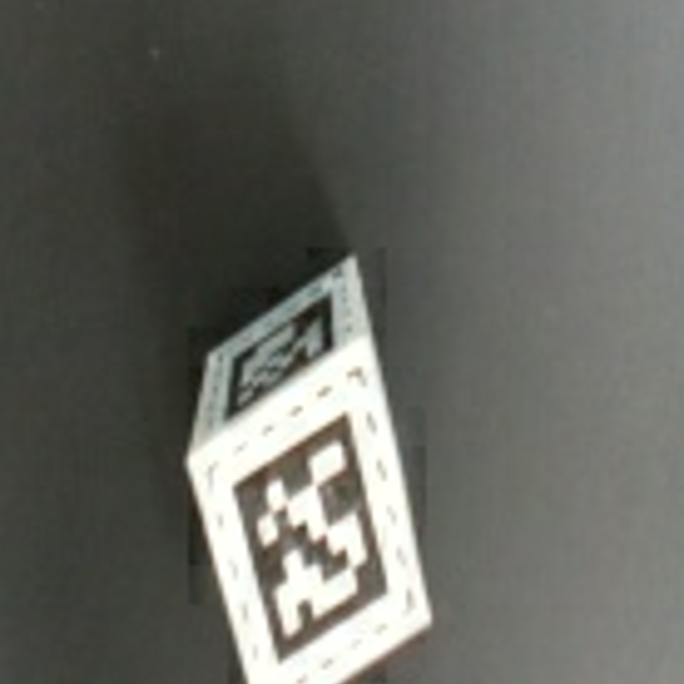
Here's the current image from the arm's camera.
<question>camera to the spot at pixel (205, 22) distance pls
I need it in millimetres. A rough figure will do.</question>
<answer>The scene depth at the spot at pixel (205, 22) is 141 millimeters.</answer>
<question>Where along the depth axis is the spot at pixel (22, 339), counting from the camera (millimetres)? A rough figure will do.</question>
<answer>Looking through the camera, the spot at pixel (22, 339) is about 149 millimeters away.</answer>
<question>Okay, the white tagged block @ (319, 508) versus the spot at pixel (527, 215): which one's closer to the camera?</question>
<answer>In the depth comparison of the white tagged block @ (319, 508) and the spot at pixel (527, 215), the closer one is the white tagged block @ (319, 508).</answer>
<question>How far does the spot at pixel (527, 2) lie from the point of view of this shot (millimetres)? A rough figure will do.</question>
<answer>Relative to the camera, the spot at pixel (527, 2) sits at a depth of 144 millimeters.</answer>
